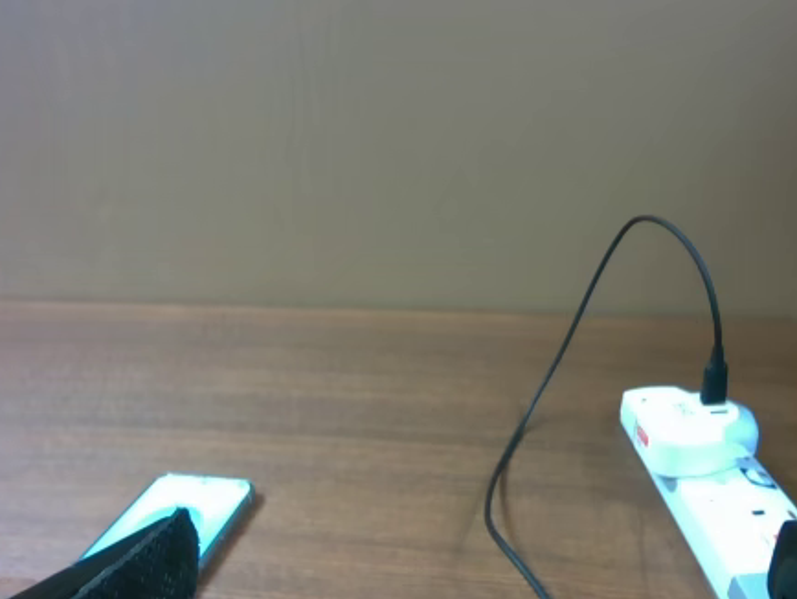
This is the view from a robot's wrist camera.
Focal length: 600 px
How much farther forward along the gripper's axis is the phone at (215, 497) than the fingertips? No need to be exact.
Around 22 centimetres to go.

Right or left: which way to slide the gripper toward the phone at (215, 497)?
The phone at (215, 497)? left.

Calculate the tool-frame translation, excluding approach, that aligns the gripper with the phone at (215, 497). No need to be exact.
You'd move 17 centimetres to the left and 18 centimetres down.

